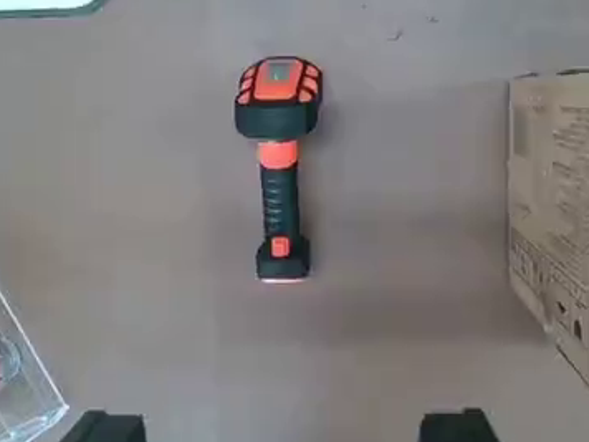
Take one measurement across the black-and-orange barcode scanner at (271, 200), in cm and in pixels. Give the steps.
Actual size ≈ 20.2 cm
Edge pixels: (266, 280), (281, 57)
Size in pixels = √((281 - 266)² + (280 - 57)²) = 224 px
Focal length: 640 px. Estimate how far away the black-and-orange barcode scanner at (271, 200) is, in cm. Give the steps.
Distance from the camera = focal length · actual size / size in pixels = 640 · 20.2 / 224 = 57.7 cm
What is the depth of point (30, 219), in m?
0.637
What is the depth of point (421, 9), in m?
0.578
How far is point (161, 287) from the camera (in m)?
0.644
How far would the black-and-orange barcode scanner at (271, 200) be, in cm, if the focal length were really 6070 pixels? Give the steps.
Distance from the camera = focal length · actual size / size in pixels = 6070 · 20.2 / 224 = 547.4 cm
